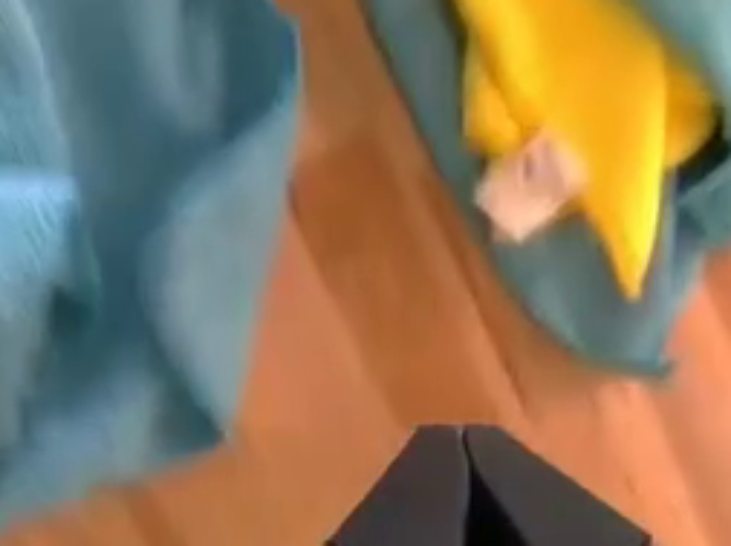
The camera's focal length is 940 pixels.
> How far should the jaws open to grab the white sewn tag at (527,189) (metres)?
0.023 m
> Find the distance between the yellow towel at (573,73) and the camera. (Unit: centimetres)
28.7 cm
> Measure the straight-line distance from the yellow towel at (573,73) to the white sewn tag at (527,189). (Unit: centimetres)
3.8 cm
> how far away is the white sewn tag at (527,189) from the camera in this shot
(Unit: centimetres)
28.7 cm
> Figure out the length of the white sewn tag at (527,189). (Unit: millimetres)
33 mm
